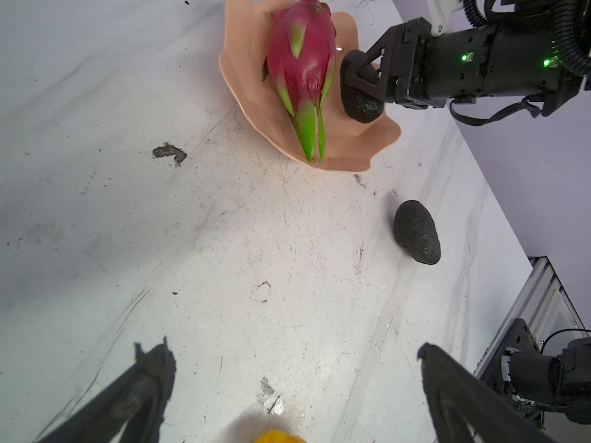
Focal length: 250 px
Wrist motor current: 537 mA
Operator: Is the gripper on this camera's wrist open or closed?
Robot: Open
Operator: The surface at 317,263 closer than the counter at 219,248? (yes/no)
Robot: No
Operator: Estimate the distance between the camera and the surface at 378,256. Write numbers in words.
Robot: Fourteen inches
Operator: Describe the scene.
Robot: A worn white table with faint grey streaks holds a peach-pink bowl with a pink and green dragon fruit and a dark, bumpy object in it. Another robot gripper reaches into the bowl at the dark object, and a similar dark object lies on the table nearby. Two dark gripper fingers and part of something yellow show at the bottom edge.
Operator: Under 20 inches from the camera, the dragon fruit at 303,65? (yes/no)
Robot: Yes
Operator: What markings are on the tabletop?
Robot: It has grey streaks, scratches and dark chipped spots.
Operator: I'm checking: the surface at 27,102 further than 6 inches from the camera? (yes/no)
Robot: Yes
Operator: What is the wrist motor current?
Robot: 537 mA
